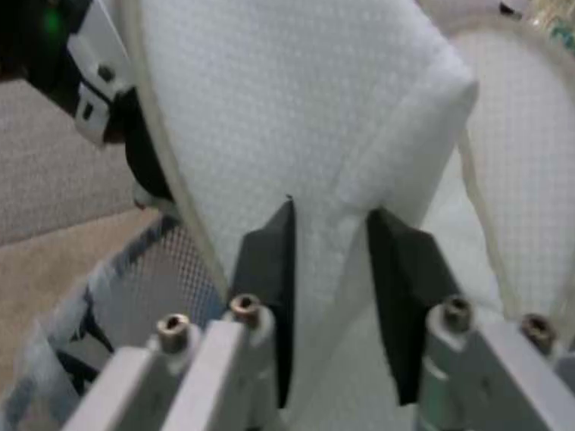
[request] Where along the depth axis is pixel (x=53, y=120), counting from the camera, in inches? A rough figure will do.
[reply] 37 inches
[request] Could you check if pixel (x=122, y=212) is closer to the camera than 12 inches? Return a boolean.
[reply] false
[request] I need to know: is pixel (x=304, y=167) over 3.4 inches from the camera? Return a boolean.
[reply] true
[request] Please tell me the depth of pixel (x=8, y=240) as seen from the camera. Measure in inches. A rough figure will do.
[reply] 27 inches
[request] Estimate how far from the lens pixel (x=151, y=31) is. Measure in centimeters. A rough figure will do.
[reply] 14 centimeters
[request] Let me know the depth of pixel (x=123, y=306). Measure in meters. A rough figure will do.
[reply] 0.15 meters
